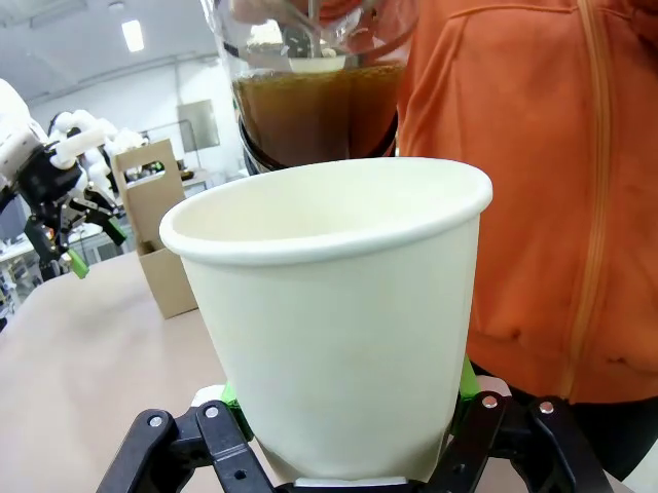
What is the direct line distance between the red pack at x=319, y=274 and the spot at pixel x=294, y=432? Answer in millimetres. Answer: can't see any red pack
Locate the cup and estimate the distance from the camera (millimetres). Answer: x=338, y=317, 64 mm
